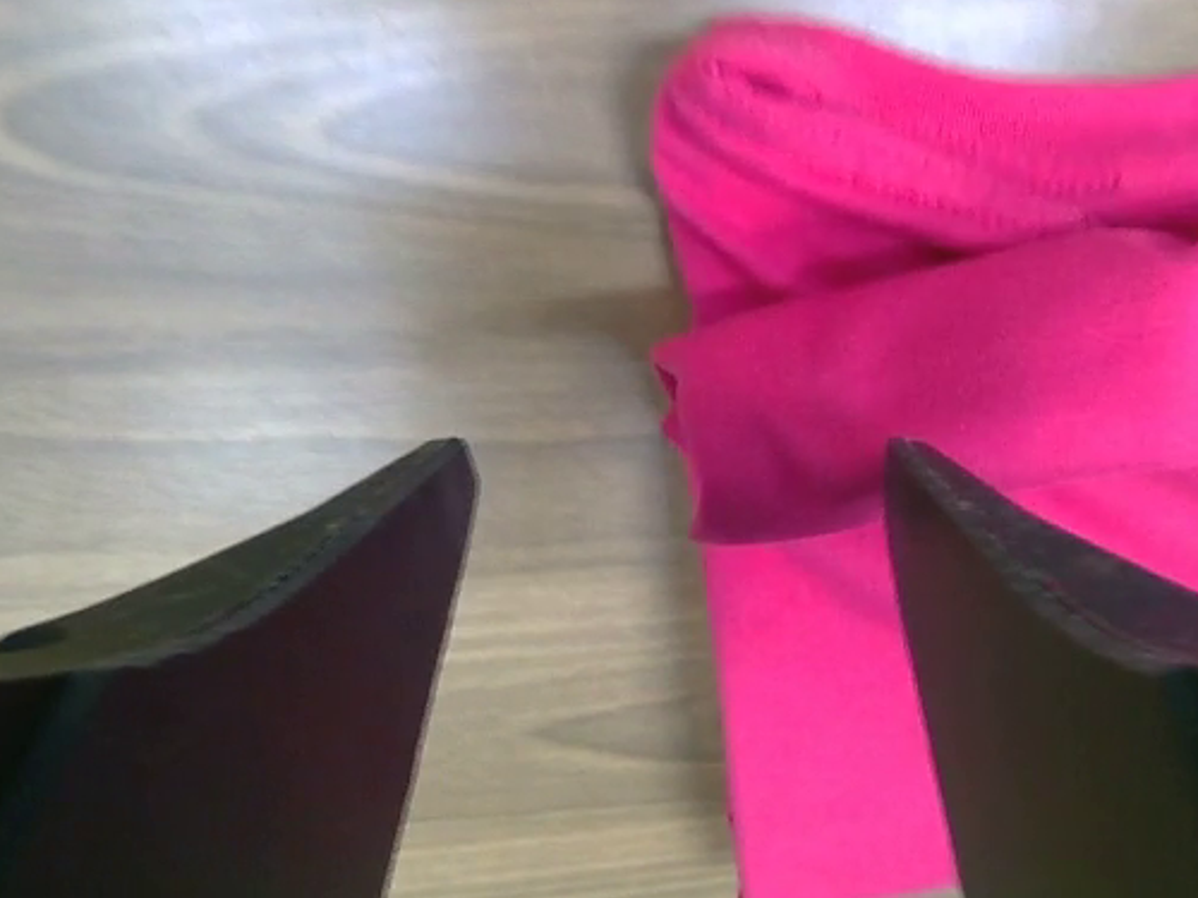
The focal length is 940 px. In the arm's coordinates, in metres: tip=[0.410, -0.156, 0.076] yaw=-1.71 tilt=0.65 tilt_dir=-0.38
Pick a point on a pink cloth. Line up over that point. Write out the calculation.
Pink cloth: at (1172, 305)
Going straight down, the gripper lands at: (638, 363)
Gap right in the image ≈ 0.097 m
Gap up in the image ≈ 0.018 m
Image right, in the arm's axes = (cos(yaw), sin(yaw)) = (cos(-1.71), sin(-1.71)) = (-0.139, -0.990)
Image up, in the arm's axes = (-sin(yaw), cos(yaw)) = (0.990, -0.139)
Move = gap right · image right + gap up · image up = 0.097 · (-0.139, -0.990) + 0.018 · (0.990, -0.139) = (0.004, -0.099) m
Target = tip + move = (0.410, -0.156) + (0.004, -0.099) = (0.414, -0.255) m
Distance to move = √(0.004² + (-0.099)²) = 0.099 m
Lined up before moving (within 0.02 m)? 0.099 ≥ 0.02, so no
